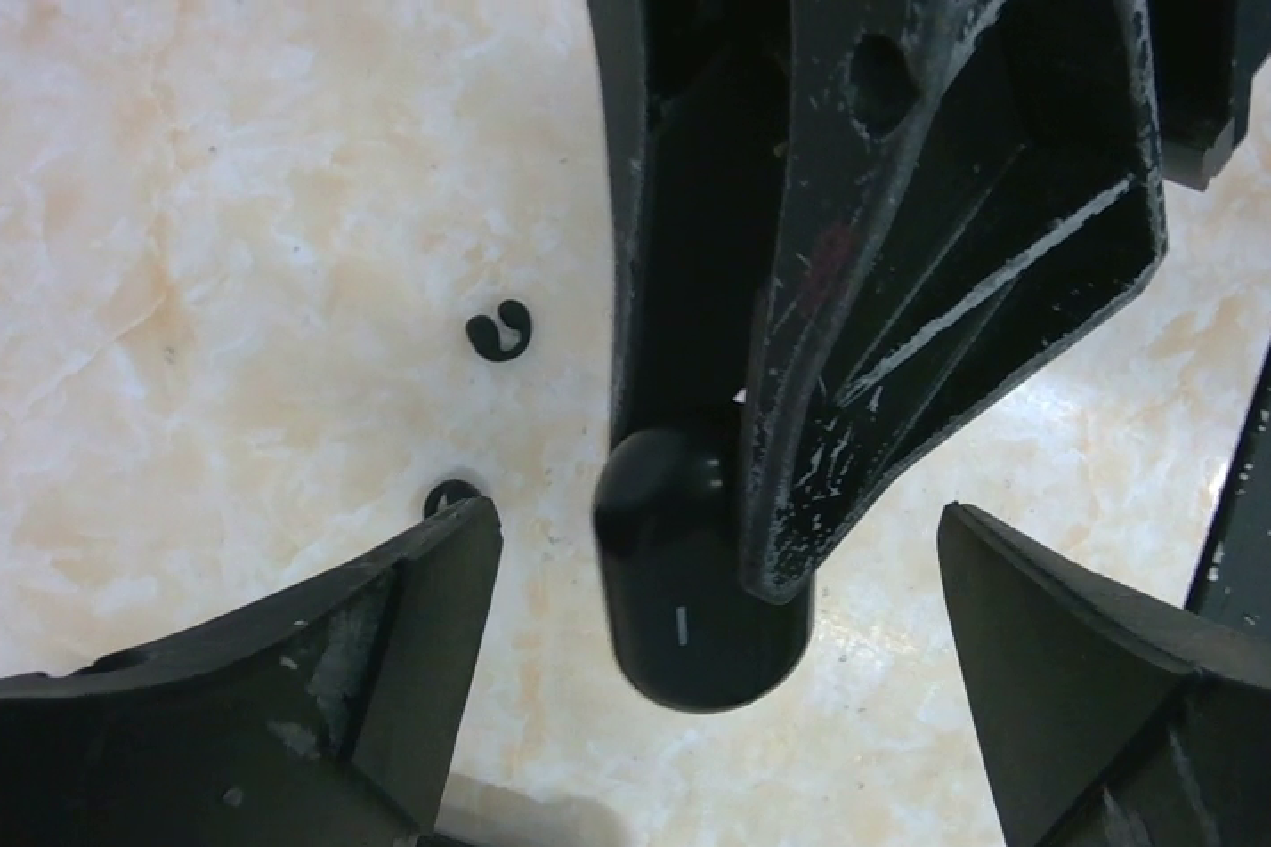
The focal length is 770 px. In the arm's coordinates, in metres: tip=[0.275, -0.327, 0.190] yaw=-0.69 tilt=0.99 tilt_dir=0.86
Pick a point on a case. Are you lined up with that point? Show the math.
Case: at (702, 613)
Going straight down, the gripper lands at: (712, 525)
Error right in the image ≈ -0.002 m
Error up in the image ≈ -0.015 m
Image right, in the arm's axes = (cos(yaw), sin(yaw)) = (cos(-0.69), sin(-0.69)) = (0.771, -0.637)
Image up, in the arm's axes = (-sin(yaw), cos(yaw)) = (0.637, 0.771)
Move = error right * image right + error up * image up = -0.002 * (0.771, -0.637) + (-0.015) * (0.637, 0.771) = (-0.011, -0.010) m
Goal = tip + move = (0.275, -0.327) + (-0.011, -0.010) = (0.264, -0.337) m
Distance to move = sqrt((-0.011)^2 + (-0.010)^2) = 0.015 m
Lined up (within 0.02 m)? 0.015 < 0.02, so yes
